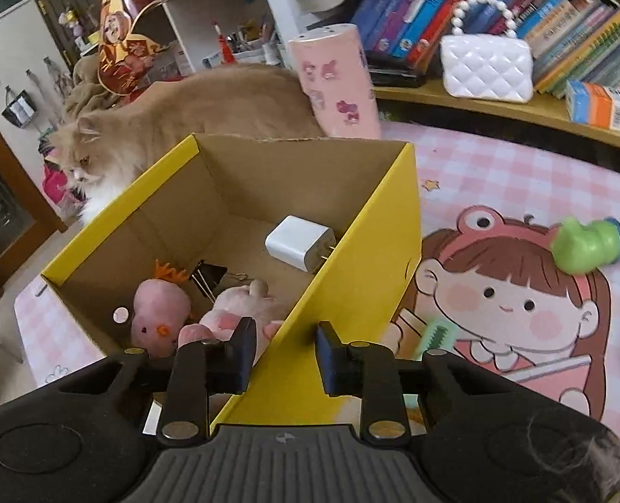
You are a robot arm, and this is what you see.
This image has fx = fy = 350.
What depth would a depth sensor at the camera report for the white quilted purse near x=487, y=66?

36.2 cm.

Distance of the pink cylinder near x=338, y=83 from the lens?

38.3 cm.

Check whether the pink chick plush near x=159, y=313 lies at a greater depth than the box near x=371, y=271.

Yes.

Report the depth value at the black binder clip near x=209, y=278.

32.2 cm.

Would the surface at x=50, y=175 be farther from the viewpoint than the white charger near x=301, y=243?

Yes.

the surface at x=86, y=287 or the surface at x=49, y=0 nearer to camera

The surface at x=86, y=287.

